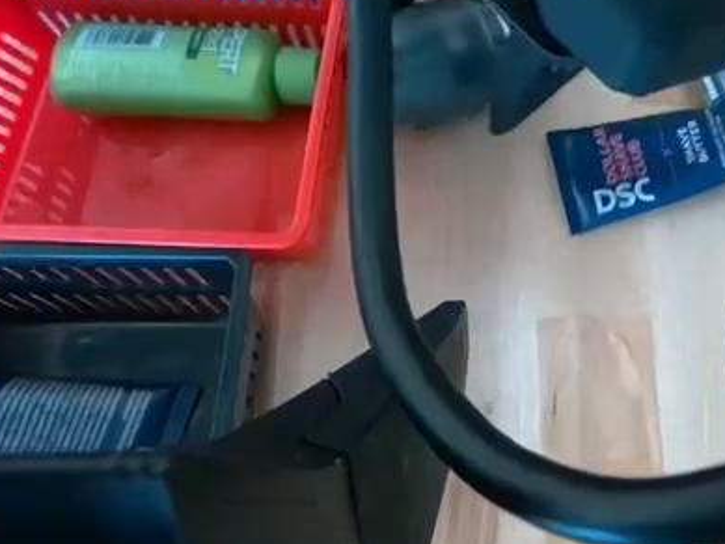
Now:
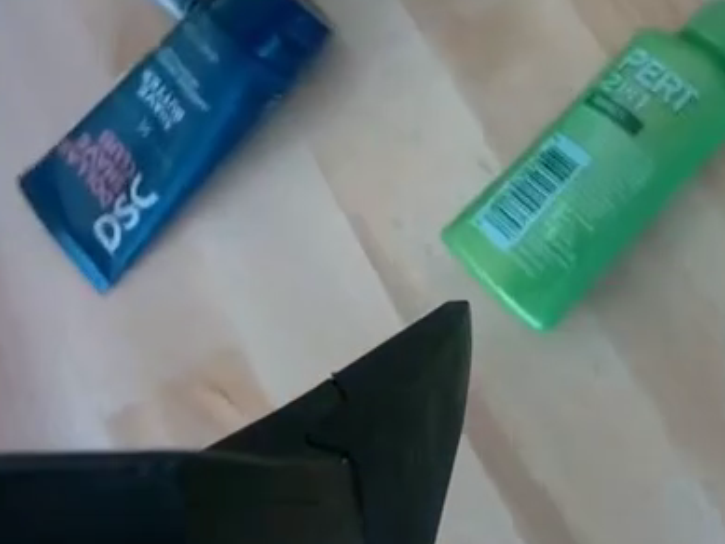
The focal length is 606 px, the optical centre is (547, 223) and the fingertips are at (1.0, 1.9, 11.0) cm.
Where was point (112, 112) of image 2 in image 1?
[648, 132]
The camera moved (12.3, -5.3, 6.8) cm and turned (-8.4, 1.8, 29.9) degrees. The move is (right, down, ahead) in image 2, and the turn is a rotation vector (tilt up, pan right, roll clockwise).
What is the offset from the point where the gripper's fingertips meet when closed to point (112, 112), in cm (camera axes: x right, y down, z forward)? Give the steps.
Match in image 1: (648, 132)
Lens distortion: small
Without the rotation = (648, 132) rotated by (8.4, -1.8, -29.9) degrees = (549, 8)
Shift in x = 549 − 112 = 437 px
Pixels from centre = 549 − 547 = 2 px
Depth = (focal length × move right − pixels from centre × move ahead) / shift = (606 × 12.3 − 2 × 6.8) / 437 = (7453.8 − 13.6) / 437 = 7440.2 / 437 = 17.0 cm
Right of the camera ≈ -12.4 cm
Down from the camera ≈ -3.2 cm
From the fingertips = (right, down, depth) − fingertips = (-12.4, -3.2, 17.0) − (1.0, 1.9, 11.0) = (-13.4, -5.1, 6.0) cm
Between the fingers? no
